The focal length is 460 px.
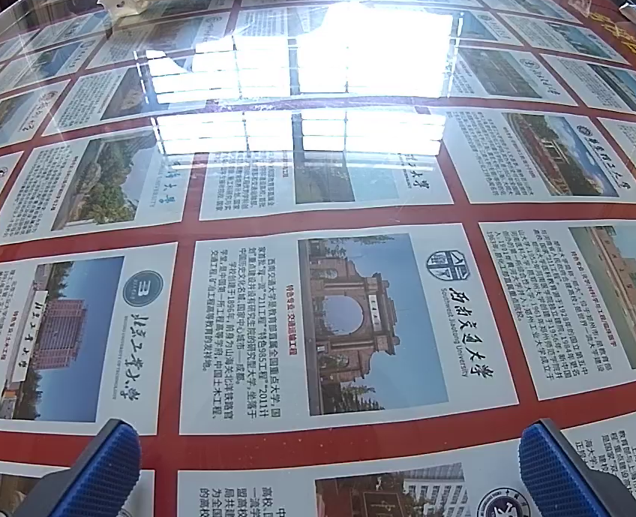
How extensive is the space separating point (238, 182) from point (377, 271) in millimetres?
69

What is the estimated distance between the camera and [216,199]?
176 mm

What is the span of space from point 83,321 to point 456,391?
121 millimetres

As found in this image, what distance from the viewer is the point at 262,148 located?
0.647 ft

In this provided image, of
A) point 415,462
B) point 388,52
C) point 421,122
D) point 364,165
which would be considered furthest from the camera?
point 388,52

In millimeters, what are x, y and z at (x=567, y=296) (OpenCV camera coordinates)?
(87, 12, 143)

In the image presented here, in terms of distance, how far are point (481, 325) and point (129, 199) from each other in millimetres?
143

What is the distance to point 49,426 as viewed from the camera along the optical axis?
4.57 inches

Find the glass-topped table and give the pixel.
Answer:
(328, 157)

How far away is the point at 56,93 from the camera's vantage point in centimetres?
25.3

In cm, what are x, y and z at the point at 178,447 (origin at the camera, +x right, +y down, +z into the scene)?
(-3.8, 5.1, 11.4)

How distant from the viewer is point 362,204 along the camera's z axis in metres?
0.17

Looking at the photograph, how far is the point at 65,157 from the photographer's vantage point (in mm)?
204

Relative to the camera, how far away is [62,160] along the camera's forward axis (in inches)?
7.95

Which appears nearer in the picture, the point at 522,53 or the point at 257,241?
the point at 257,241

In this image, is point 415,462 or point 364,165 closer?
point 415,462

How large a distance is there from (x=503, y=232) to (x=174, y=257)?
0.396ft

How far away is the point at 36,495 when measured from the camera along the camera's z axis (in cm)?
6.8
